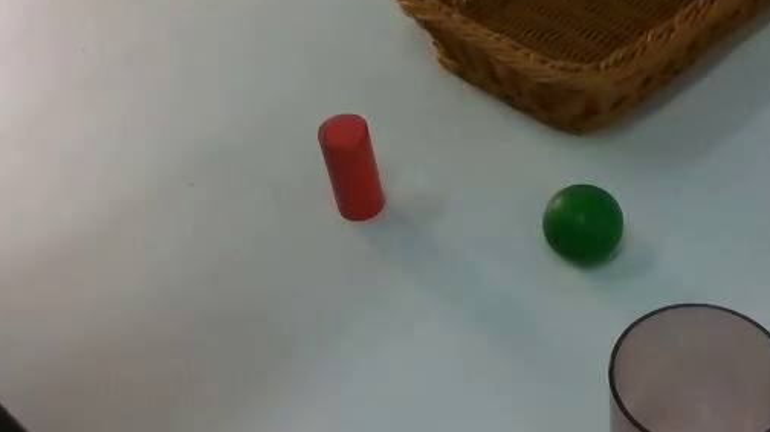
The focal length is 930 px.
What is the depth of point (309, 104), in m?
0.635
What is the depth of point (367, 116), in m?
0.622
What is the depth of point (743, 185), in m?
0.556
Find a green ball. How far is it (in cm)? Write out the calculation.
Location: (584, 216)
Opposite edges: (543, 225), (622, 225)
Size in the image = 622 - 543 = 79 px
True size ≈ 4.3 cm
Distance from the camera = focal length · true size / size in the image = 930 · 4.3 / 79 = 50.6 cm
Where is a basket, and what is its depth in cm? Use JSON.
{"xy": [556, 0], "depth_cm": 69.1}
